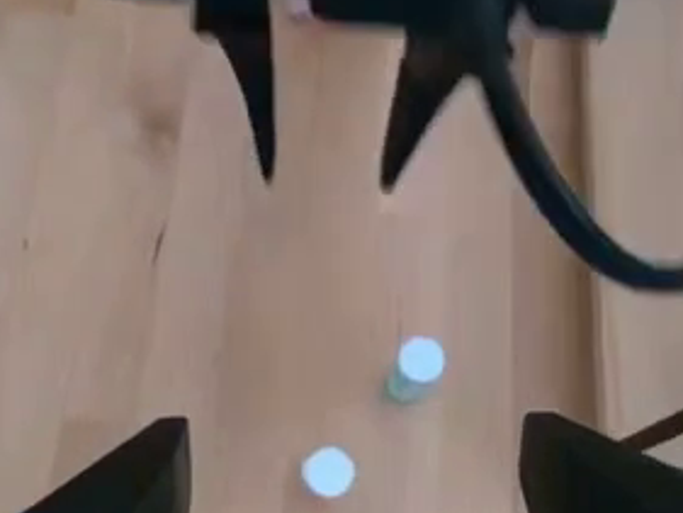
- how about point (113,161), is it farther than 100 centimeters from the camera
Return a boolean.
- False
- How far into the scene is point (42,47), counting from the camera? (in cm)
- 57.6 centimeters
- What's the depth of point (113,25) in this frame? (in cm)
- 59.0 centimeters
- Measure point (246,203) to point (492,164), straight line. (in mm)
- 177 millimeters
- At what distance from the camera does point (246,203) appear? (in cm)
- 54.3 centimeters
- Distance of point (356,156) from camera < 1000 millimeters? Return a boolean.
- True
